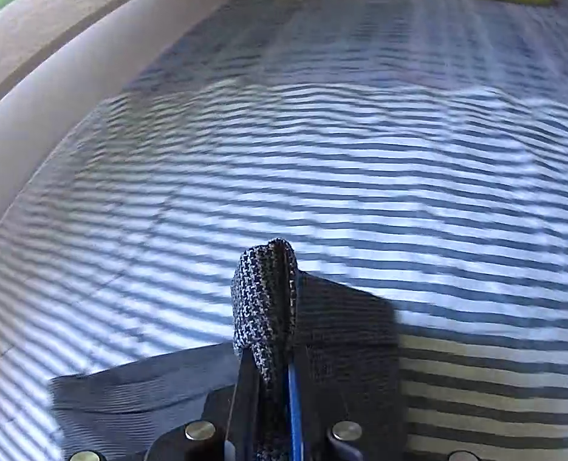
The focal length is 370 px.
Do you think the spot at pixel <108, 342> or the spot at pixel <482, 101> is closer to the camera?
Answer:
spot at pixel <108, 342>
In three-dimensional space, how far apart are the spot at pixel <84, 280> and the spot at pixel <404, 91>, in centimetres?
Answer:
55.7
How far is the spot at pixel <218, 276> from where the picture was taken, in centimetres?
Answer:
40.7
